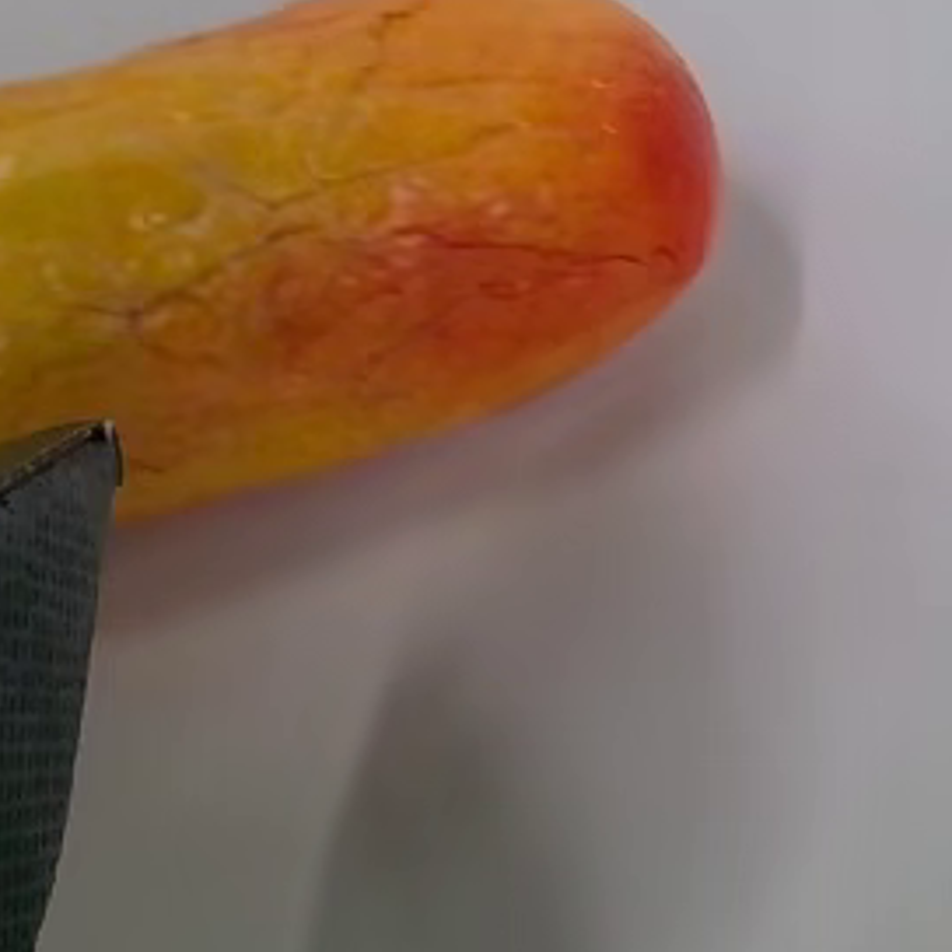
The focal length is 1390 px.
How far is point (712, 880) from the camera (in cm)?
12.7
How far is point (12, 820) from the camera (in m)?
0.08
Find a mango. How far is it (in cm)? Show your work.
Position in the image: (288, 243)
Edge pixels: (119, 59), (237, 488)
Size in pixels = sqrt((237 - 119)^2 + (488 - 59)^2) = 445 px
Actual size ≈ 4.3 cm
Distance = focal length * actual size / size in pixels = 1390 * 4.3 / 445 = 13.4 cm
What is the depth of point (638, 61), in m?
0.15
